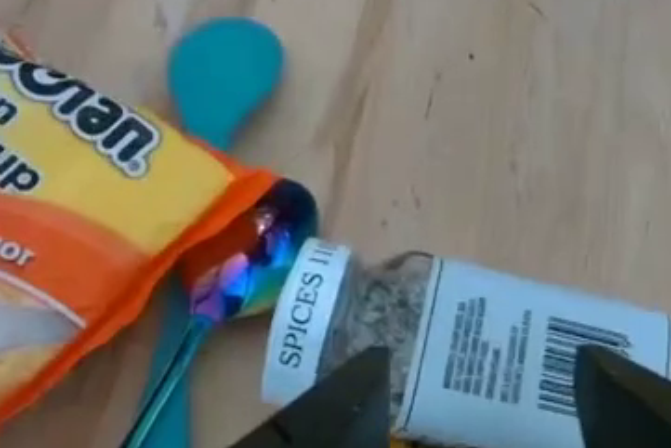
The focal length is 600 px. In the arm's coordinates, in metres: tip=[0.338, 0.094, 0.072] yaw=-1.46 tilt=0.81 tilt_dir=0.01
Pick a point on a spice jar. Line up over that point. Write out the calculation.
Spice jar: pixel (476, 359)
Where the gripper would land: (457, 400)
Offset right in the image ≈ 0.004 m
Offset up in the image ≈ 0.010 m
Image right, in the arm's axes = (cos(yaw), sin(yaw)) = (cos(-1.46), sin(-1.46)) = (0.111, -0.994)
Image up, in the arm's axes = (-sin(yaw), cos(yaw)) = (0.994, 0.111)
Move = offset right * image right + offset up * image up = 0.004 * (0.111, -0.994) + 0.010 * (0.994, 0.111) = (0.010, -0.003) m
Target = tip + move = (0.338, 0.094) + (0.010, -0.003) = (0.348, 0.091) m
Distance to move = sqrt(0.010^2 + (-0.003)^2) = 0.010 m
Already lined up (within 0.02 m)? 0.010 < 0.02, so yes
